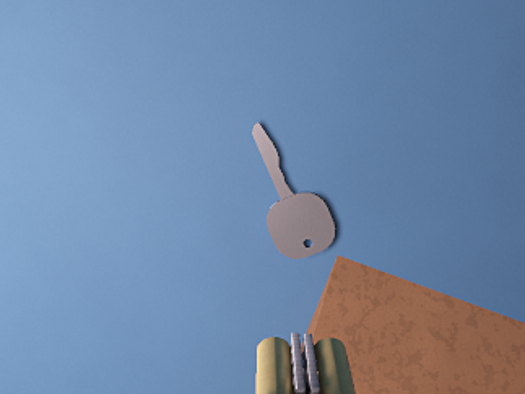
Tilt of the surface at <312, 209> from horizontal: 0 degrees
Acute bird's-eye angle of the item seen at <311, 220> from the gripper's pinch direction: 65 degrees
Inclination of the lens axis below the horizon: 75 degrees
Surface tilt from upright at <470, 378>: 49 degrees
